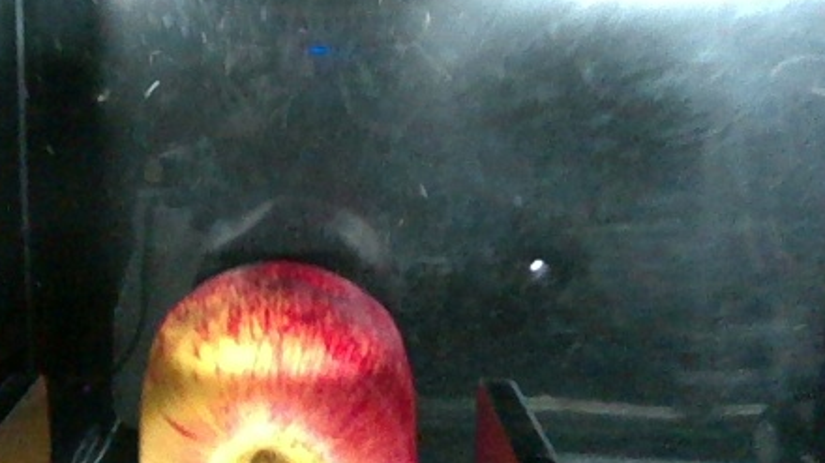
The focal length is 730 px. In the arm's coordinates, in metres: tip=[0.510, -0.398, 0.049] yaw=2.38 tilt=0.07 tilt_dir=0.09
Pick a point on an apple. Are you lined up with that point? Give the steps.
Apple: pixel (278, 454)
Going straight down, the gripper lands at: (262, 419)
Gap right in the image ~ 0.005 m
Gap up in the image ~ 0.001 m
Image right, in the arm's axes = (cos(yaw), sin(yaw)) = (cos(2.38), sin(2.38)) = (-0.724, 0.690)
Image up, in the arm's axes = (-sin(yaw), cos(yaw)) = (-0.690, -0.724)
Move = gap right * image right + gap up * image up = 0.005 * (-0.724, 0.690) + 0.001 * (-0.690, -0.724) = (-0.004, 0.003) m
Goal = tip + move = (0.510, -0.398) + (-0.004, 0.003) = (0.506, -0.395) m
Length of the move = sqrt((-0.004)**2 + 0.003**2) = 0.005 m
Lined up (within 0.02 m)? 0.005 < 0.02, so yes
